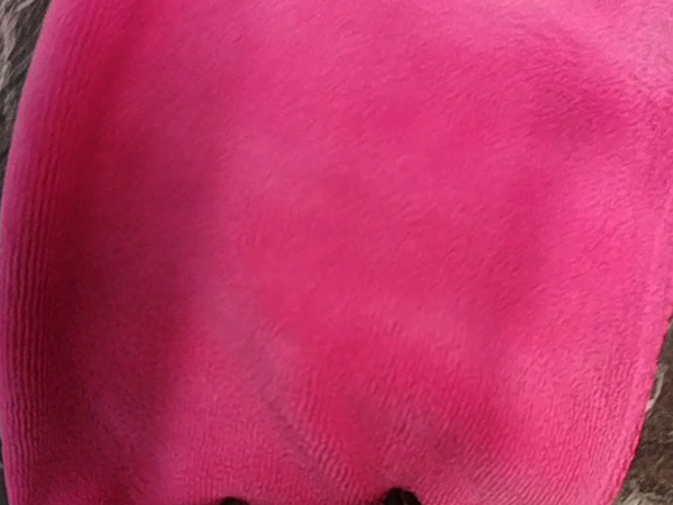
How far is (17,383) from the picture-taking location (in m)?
0.080

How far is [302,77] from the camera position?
79mm

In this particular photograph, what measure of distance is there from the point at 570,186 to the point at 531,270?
0.019 meters

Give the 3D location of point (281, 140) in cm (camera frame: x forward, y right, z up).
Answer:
(8.0, -1.0, 2.0)

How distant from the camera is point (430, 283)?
0.270 feet

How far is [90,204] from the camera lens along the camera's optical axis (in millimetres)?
80

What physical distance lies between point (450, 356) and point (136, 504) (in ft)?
0.262

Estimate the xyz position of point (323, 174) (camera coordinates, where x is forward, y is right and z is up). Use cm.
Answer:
(8.0, -0.2, 1.4)

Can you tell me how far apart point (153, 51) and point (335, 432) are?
0.084 meters

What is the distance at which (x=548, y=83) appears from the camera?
0.253 feet

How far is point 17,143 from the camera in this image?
7.4cm

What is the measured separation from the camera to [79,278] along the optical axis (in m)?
0.082

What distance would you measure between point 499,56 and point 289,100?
0.041 m

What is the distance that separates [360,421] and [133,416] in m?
0.048

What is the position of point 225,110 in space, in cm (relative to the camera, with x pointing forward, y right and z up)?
(8.0, -2.1, 2.7)

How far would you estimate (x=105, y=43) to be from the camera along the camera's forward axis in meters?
0.075

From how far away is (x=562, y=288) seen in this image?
3.23 inches
